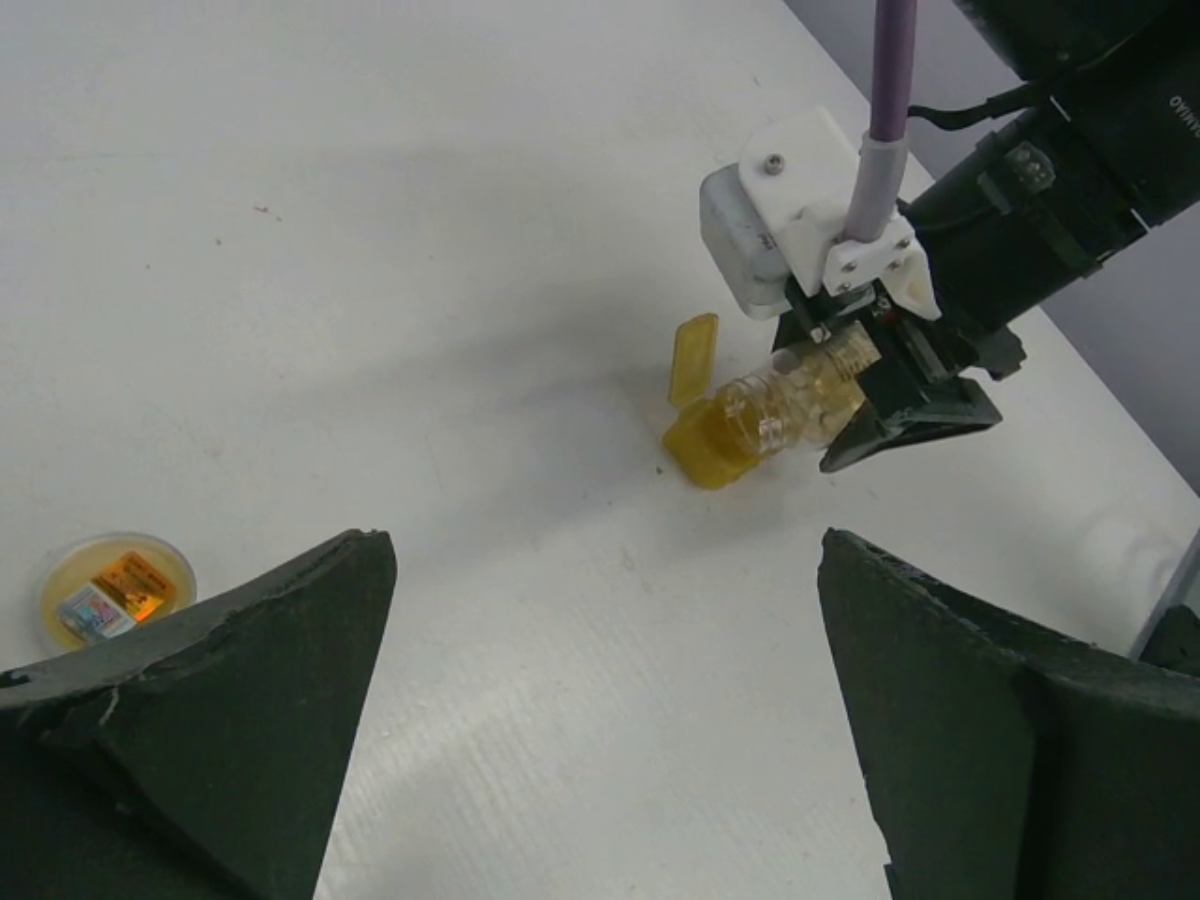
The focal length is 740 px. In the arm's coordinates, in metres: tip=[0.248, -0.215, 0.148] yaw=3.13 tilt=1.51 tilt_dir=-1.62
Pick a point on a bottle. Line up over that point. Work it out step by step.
Bottle: at (797, 402)
Where the gripper would land: (424, 713)
Gap right in the picture ≈ 0.130 m
Gap up in the picture ≈ 0.140 m
Picture right, in the arm's axes = (cos(yaw), sin(yaw)) = (cos(3.13), sin(3.13)) = (-1.000, 0.012)
Picture up, in the arm's axes = (-sin(yaw), cos(yaw)) = (-0.012, -1.000)
Move = gap right * picture right + gap up * picture up = 0.130 * (-1.000, 0.012) + 0.140 * (-0.012, -1.000) = (-0.132, -0.138) m
Target = tip + move = (0.248, -0.215) + (-0.132, -0.138) = (0.116, -0.353) m
Distance to move = sqrt((-0.132)^2 + (-0.138)^2) = 0.191 m
Lined up already (within 0.02 m)? 0.191 >= 0.02, so no
